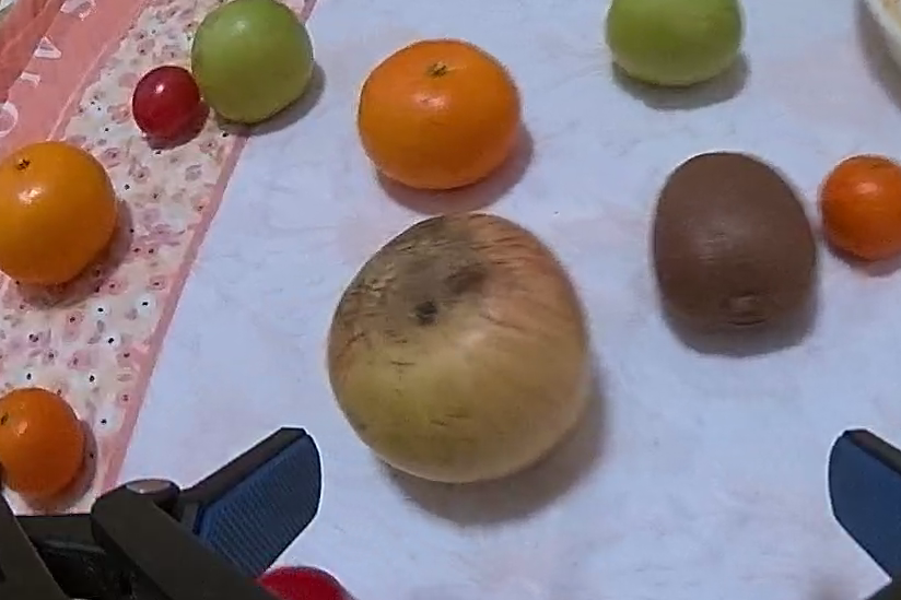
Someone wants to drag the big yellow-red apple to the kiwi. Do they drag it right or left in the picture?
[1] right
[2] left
1
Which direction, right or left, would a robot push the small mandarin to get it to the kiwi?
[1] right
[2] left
2
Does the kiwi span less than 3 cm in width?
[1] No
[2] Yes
1
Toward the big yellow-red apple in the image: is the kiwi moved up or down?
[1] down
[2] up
1
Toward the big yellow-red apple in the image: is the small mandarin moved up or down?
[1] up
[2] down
2
